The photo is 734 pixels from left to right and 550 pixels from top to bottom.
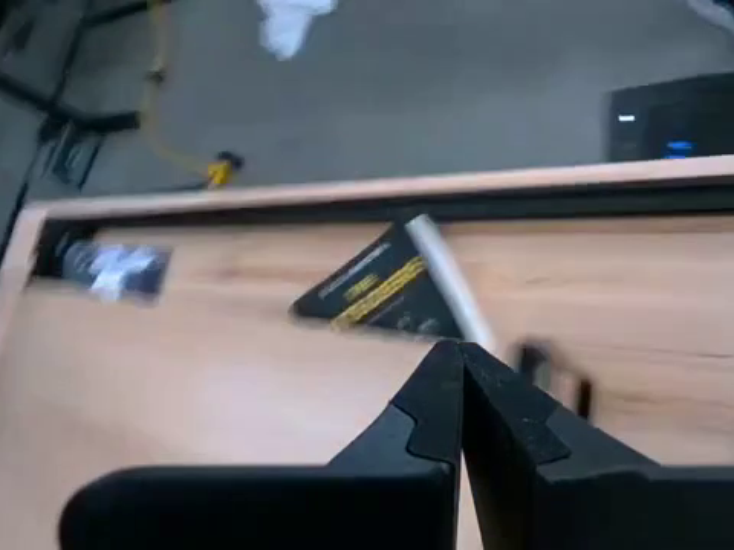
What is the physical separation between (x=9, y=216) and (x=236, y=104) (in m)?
1.392

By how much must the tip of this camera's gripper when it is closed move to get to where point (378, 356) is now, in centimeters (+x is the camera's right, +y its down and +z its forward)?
(-1.1, 4.3, 26.8)

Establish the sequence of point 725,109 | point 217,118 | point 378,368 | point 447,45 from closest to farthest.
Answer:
point 378,368, point 725,109, point 447,45, point 217,118

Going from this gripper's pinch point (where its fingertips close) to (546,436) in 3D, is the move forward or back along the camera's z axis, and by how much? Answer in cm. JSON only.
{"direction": "back", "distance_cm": 4.6}

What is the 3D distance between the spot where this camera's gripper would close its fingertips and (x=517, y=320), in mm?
256

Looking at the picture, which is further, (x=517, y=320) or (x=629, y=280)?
(x=517, y=320)

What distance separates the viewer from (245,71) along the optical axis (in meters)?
1.951

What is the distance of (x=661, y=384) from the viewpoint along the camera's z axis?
0.953ft

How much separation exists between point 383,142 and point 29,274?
3.432 feet

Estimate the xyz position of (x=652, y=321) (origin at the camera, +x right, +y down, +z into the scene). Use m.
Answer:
(0.184, 0.030, 0.302)

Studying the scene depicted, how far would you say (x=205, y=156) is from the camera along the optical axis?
1935mm

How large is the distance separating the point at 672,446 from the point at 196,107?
211.4cm

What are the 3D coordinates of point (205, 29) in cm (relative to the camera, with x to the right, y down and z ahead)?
(-67.8, -104.2, 216.7)

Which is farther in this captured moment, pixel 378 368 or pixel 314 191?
pixel 314 191

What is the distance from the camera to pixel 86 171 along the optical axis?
2.320 meters

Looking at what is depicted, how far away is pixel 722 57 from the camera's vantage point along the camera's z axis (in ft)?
3.493

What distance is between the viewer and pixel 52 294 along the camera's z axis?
653 millimetres

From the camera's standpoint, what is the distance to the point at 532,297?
346mm

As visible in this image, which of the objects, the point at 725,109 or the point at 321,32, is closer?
the point at 725,109

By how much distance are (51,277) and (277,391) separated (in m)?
0.408

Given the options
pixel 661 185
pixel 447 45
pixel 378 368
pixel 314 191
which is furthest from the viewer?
pixel 447 45

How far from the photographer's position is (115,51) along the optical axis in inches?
98.83

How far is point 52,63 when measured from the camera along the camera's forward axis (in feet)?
9.223

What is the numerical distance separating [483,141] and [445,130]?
128 mm

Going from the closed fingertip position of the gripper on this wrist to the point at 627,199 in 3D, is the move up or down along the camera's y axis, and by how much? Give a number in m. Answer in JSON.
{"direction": "up", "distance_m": 0.071}

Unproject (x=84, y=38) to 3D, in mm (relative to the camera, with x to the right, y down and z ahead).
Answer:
(-1456, -1228, 2706)

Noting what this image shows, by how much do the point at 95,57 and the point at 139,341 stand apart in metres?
2.608
